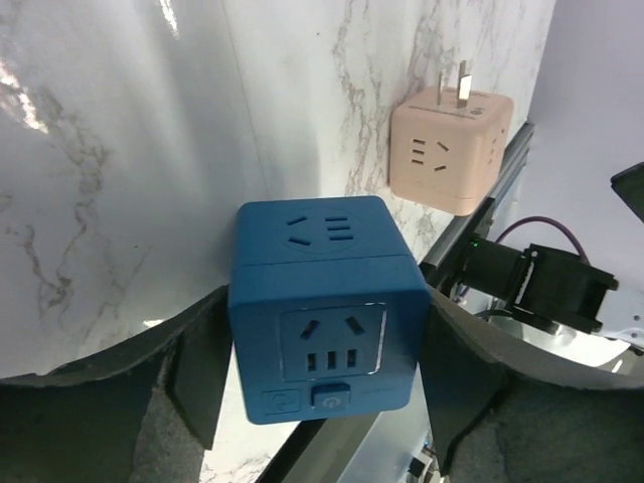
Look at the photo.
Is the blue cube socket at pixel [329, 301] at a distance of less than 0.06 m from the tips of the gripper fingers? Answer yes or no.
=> yes
